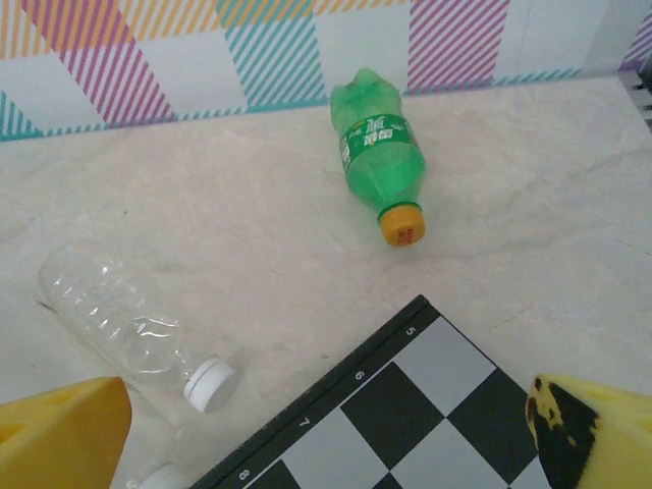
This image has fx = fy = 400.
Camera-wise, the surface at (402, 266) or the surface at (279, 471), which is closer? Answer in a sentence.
The nearer to the camera, of the surface at (402, 266) and the surface at (279, 471), is the surface at (279, 471).

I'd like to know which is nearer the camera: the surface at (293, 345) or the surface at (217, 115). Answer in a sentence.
Between the surface at (293, 345) and the surface at (217, 115), the one closer to the camera is the surface at (293, 345).

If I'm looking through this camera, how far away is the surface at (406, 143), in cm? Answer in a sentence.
The z-distance from the camera to the surface at (406, 143) is 29.2 cm.

